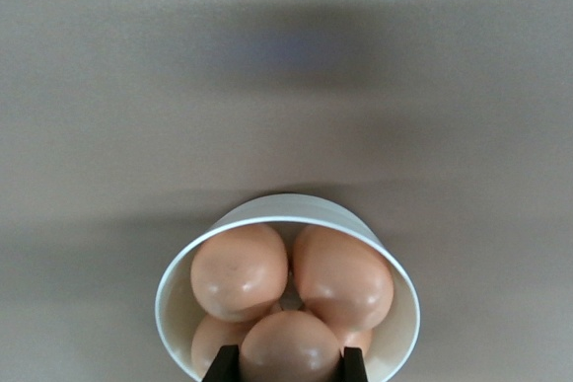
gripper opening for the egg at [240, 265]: 0.041 m
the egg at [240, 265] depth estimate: 0.154 m
